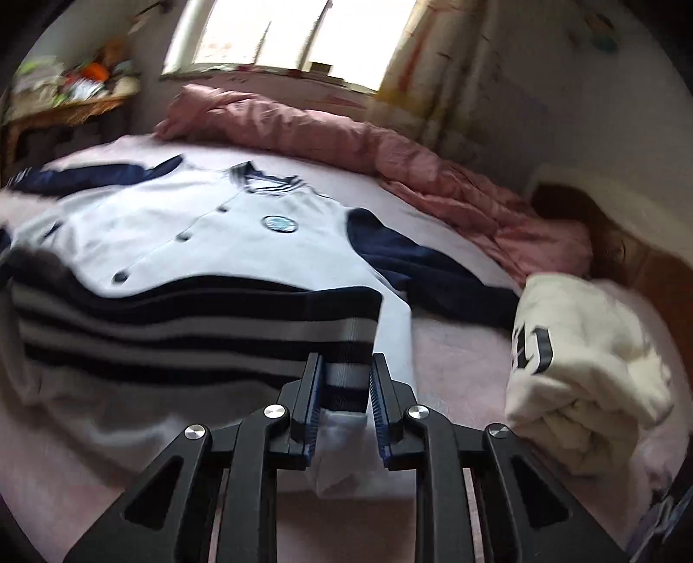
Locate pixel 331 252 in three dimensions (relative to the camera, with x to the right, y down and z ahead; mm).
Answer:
(-19, -56, 367)

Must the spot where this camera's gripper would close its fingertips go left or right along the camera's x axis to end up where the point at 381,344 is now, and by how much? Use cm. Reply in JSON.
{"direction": "right", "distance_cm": 3.0}

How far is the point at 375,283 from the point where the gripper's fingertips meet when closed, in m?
0.19

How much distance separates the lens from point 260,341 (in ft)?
0.49

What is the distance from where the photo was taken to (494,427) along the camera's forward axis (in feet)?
0.22

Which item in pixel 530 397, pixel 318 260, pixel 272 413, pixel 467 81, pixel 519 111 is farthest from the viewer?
pixel 519 111

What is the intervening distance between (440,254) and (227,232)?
363mm

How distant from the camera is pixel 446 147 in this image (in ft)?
3.37

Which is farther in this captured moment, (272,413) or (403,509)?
(403,509)

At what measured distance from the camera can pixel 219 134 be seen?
0.81 m

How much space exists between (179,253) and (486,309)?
0.40 m

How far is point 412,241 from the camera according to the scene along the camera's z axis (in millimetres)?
500

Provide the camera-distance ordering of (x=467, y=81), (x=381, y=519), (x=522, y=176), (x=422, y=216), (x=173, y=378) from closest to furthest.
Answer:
(x=381, y=519) → (x=173, y=378) → (x=422, y=216) → (x=467, y=81) → (x=522, y=176)

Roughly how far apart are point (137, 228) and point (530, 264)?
790 mm

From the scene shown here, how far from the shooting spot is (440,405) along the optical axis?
0.662 ft

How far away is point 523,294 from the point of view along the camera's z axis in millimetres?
311

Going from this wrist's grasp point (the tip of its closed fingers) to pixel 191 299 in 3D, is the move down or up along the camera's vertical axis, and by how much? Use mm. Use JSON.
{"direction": "up", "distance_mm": 32}

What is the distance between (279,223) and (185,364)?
30.9 centimetres

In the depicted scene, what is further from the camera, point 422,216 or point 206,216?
point 422,216

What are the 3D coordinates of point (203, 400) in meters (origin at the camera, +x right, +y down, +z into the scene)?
(-0.088, 0.067, 0.139)

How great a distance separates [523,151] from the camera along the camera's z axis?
3.583 ft

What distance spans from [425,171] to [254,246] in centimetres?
69.0

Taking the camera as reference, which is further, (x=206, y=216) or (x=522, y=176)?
(x=522, y=176)

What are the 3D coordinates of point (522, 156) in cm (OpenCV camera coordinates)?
(99.2, -76.4, 111.1)

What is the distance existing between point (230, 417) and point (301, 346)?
2.57 inches

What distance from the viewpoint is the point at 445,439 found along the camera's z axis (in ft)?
0.21

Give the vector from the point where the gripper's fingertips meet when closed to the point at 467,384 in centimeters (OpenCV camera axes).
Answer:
(12.0, 5.5, 10.5)
